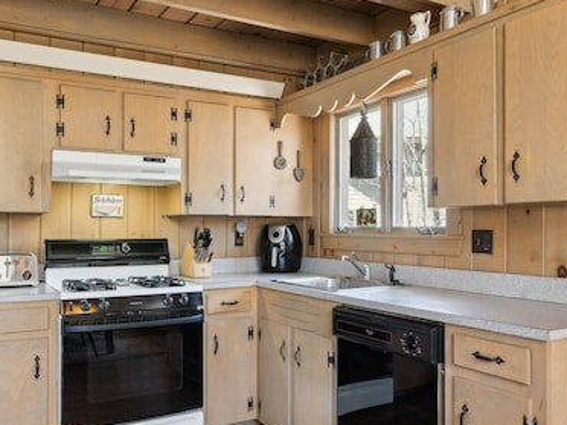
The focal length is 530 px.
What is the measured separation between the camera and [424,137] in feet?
10.6

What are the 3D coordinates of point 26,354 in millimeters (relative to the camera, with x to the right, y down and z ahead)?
(-1299, 716, 2593)

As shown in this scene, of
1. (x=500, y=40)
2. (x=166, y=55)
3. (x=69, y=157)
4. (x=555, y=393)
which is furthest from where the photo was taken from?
(x=166, y=55)

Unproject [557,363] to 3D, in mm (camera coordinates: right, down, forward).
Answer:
(873, 486, 1774)

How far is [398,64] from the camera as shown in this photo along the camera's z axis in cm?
285

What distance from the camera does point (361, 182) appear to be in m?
3.67

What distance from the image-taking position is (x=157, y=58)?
3632 mm

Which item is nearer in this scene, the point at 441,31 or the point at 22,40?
the point at 441,31

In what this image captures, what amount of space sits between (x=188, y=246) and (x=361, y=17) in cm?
190

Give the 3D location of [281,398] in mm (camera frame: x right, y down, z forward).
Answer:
(-19, 1075, 3070)

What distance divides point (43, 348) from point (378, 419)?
168cm

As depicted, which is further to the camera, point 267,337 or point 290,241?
point 290,241

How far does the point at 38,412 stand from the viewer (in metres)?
2.62

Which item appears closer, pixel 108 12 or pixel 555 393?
pixel 555 393

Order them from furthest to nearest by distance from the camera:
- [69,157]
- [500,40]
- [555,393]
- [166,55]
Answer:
[166,55] > [69,157] > [500,40] > [555,393]

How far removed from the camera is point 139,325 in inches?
110

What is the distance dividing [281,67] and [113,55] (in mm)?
1234

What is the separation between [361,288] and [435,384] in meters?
0.98

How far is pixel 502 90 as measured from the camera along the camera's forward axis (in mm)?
2322

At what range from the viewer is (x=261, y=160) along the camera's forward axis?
3.77 meters

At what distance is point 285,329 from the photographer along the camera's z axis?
3.04 m

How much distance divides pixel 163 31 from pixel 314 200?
5.21ft

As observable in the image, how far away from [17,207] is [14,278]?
0.39m
